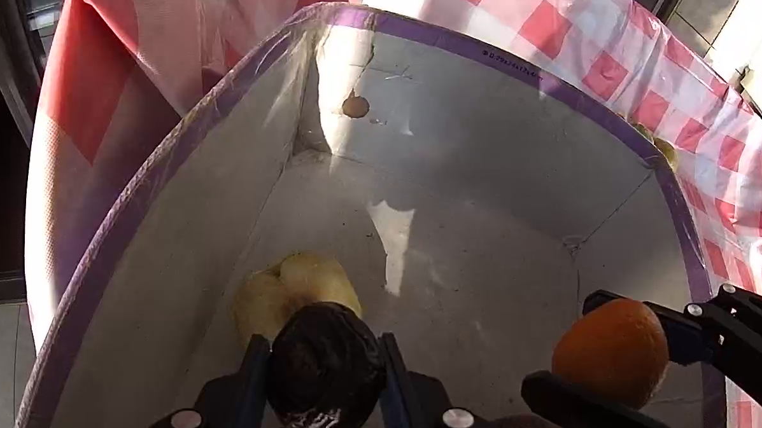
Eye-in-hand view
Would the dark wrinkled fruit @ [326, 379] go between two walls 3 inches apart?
Yes.
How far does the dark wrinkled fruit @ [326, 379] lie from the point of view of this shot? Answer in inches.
Roughly 4.0 inches.
